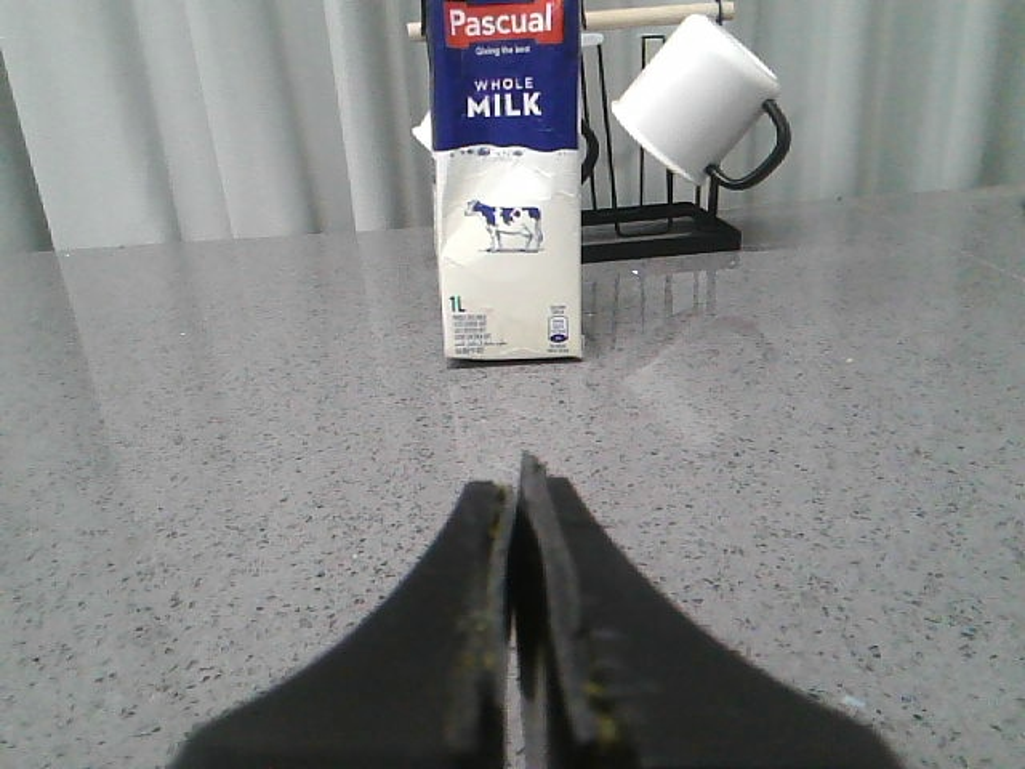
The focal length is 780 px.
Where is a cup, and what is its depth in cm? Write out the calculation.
Pixel: (702, 88)
Edge pixels: (652, 61), (775, 166)
Size in pixels = sqrt((775 - 652)**2 + (166 - 61)**2) = 162 px
Actual size ~ 11.4 cm
Distance from the camera = focal length * actual size / size in pixels = 780 * 11.4 / 162 = 54.9 cm
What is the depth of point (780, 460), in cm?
31.2
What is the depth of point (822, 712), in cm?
6.3
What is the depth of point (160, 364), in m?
0.461
